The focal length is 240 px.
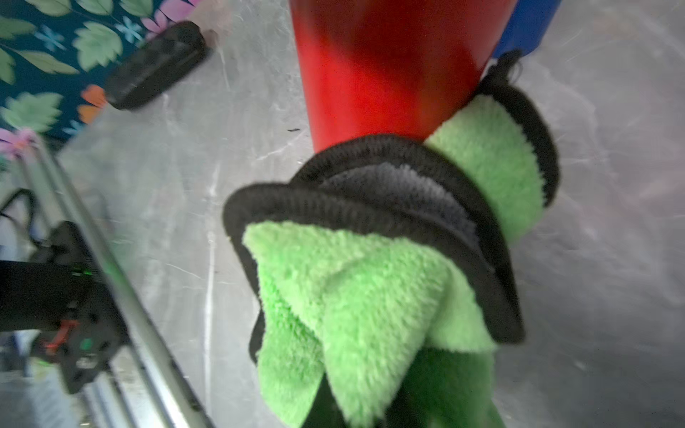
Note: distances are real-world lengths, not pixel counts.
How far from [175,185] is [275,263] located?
1.089 feet

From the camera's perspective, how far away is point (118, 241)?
309mm

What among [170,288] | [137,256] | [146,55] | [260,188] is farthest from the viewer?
[146,55]

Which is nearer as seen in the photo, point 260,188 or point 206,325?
point 260,188

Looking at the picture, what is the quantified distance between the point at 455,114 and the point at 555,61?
258 mm

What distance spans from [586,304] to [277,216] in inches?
9.09

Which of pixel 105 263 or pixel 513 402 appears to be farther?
pixel 105 263

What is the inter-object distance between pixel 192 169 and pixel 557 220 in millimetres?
398

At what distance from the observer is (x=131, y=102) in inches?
13.66

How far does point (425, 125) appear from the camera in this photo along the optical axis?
0.073 m

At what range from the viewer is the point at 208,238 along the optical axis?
0.906 feet

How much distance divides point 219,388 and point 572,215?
34.0 cm

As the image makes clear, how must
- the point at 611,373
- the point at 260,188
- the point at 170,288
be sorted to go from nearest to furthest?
the point at 260,188, the point at 611,373, the point at 170,288

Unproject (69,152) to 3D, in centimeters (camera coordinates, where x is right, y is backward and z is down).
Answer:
(-46.2, -39.0, -8.4)

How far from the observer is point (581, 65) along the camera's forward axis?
0.750 feet

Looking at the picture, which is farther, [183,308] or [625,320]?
[183,308]

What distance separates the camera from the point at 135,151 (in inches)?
13.79

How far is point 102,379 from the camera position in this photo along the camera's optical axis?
256mm

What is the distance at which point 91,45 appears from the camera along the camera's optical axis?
407mm

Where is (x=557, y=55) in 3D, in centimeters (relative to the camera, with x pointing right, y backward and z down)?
(20.1, -23.7, -14.1)

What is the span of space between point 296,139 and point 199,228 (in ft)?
0.496

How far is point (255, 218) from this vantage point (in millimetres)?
61

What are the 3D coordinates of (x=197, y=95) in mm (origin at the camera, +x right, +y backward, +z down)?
(-229, -350, -154)
